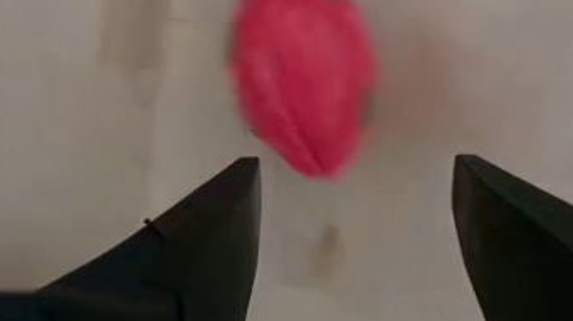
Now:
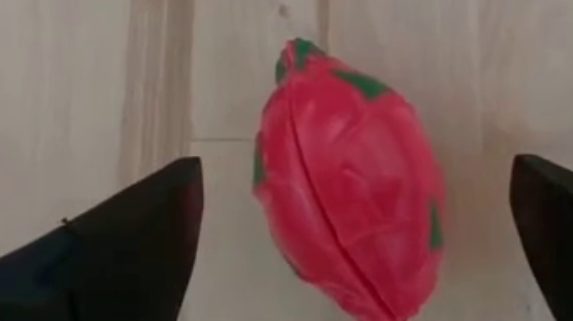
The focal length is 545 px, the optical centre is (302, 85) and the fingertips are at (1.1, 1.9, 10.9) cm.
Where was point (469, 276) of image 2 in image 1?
[387, 148]
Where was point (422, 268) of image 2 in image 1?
[350, 134]
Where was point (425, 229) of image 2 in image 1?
[357, 106]
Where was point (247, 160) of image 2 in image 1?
[220, 40]
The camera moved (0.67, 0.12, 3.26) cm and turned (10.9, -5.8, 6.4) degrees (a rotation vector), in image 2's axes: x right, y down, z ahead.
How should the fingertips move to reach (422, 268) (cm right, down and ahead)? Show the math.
Same point in image 1: (350, 134)
Lens distortion: small
Corrected for the turn = (350, 134) rotated by (-10.9, 5.8, -6.4) degrees = (421, 234)
Shift in y = 234 - 268 = -34 px
Pixels from centre = 234 - 85 = 149 px
Depth = (focal length × move down - pixels from centre × move ahead) / shift = (545 × 0.12 - 149 × 3.26) / (-34) = (65.4 - 485.74) / (-34) = -420.34 / (-34) = 12.4 cm
Right of the camera = (x - centre x) × depth / focal length = (422 - 302) × 12.4 / 545 = 2.7 cm
Down from the camera = (y - centre y) × depth / focal length = (268 - 85) × 12.4 / 545 = 4.2 cm
From the fingertips = (right, down, depth) - fingertips = (2.7, 4.2, 12.4) - (1.1, 1.9, 10.9) = (1.6, 2.3, 1.5) cm
Would closing now pinch that exact spot? no
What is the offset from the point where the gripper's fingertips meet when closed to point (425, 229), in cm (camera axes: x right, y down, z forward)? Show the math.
Same point in image 1: (357, 106)
Lens distortion: small
Corrected for the turn = (357, 106) rotated by (-10.9, 5.8, -6.4) degrees = (424, 203)
Shift in y = 203 - 229 = -26 px
Pixels from centre = 203 - 85 = 118 px
Depth = (focal length × move down - pixels from centre × move ahead) / shift = (545 × 0.12 - 118 × 3.26) / (-26) = (65.4 - 384.68) / (-26) = -319.28 / (-26) = 12.3 cm
Right of the camera = (x - centre x) × depth / focal length = (425 - 302) × 12.3 / 545 = 2.8 cm
Down from the camera = (y - centre y) × depth / focal length = (229 - 85) × 12.3 / 545 = 3.2 cm
From the fingertips = (right, down, depth) - fingertips = (2.8, 3.2, 12.3) - (1.1, 1.9, 10.9) = (1.7, 1.3, 1.4) cm
Would closing now pinch that exact spot? no
